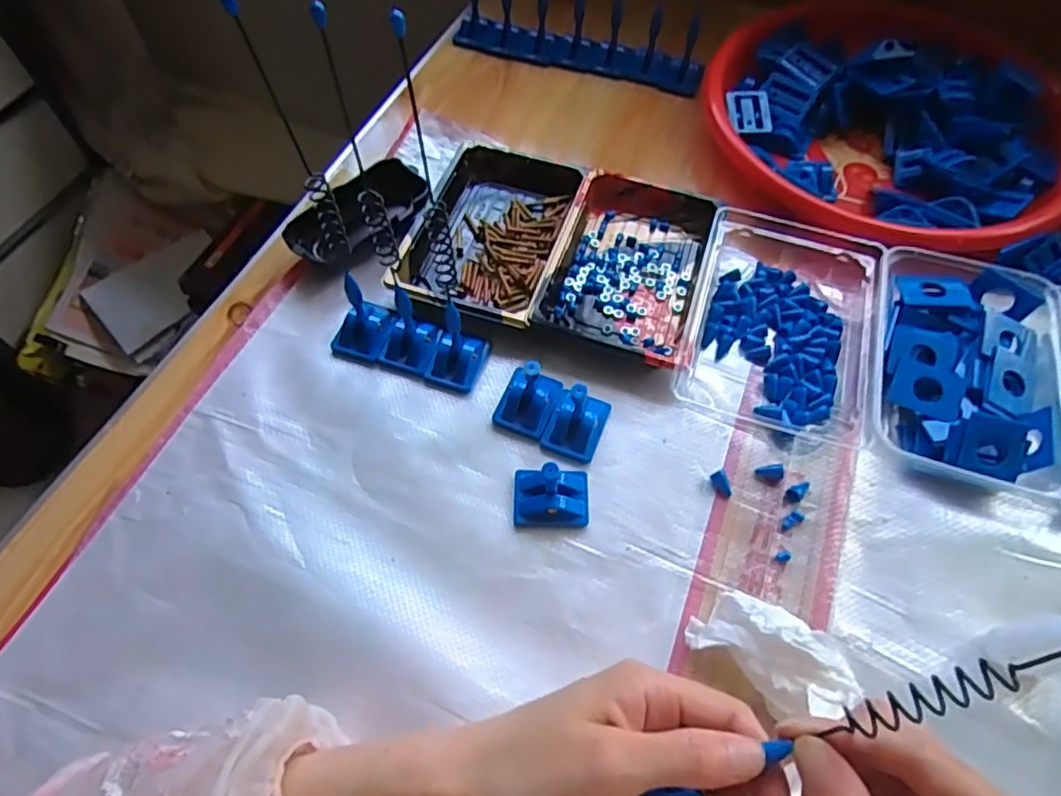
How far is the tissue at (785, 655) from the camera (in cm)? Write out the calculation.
Edge pixels: (719, 596), (852, 708)
True size ≈ 8.7 cm
Size in the image = √((852 − 719)² + (708 − 596)²) = 174 px
Focal length ≈ 620 px
Distance = focal length × true size / size in the image = 620 × 8.7 / 174 = 31.0 cm
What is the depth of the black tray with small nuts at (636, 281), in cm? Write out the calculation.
Edge pixels: (654, 185), (601, 343)
True size ≈ 12.2 cm
Size in the image = √((654 − 601)² + (343 − 185)²) = 167 px
Distance = focal length × true size / size in the image = 620 × 12.2 / 167 = 45.3 cm
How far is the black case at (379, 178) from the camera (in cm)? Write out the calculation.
Edge pixels: (294, 254), (422, 177)
True size ≈ 11.2 cm
Size in the image = √((422 − 294)² + (254 − 177)²) = 149 px
Distance = focal length × true size / size in the image = 620 × 11.2 / 149 = 46.6 cm
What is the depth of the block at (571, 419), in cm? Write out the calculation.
Edge pixels: (586, 386), (555, 454)
True size ≈ 4.6 cm
Size in the image = √((586 − 555)² + (454 − 386)²) = 75 px
Distance = focal length × true size / size in the image = 620 × 4.6 / 75 = 38.0 cm
